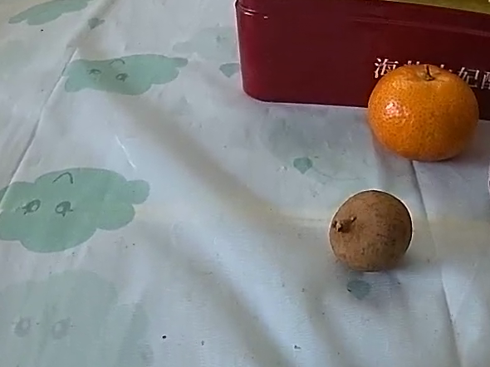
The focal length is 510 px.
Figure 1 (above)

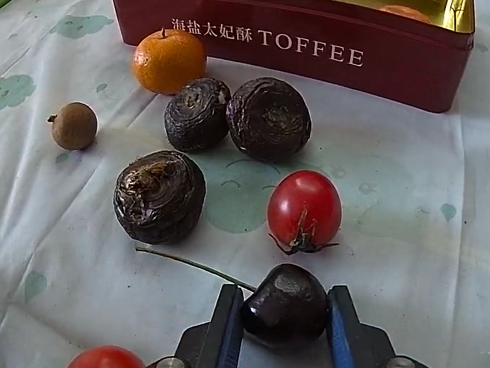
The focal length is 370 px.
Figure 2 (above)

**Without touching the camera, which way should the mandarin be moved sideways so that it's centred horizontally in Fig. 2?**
right

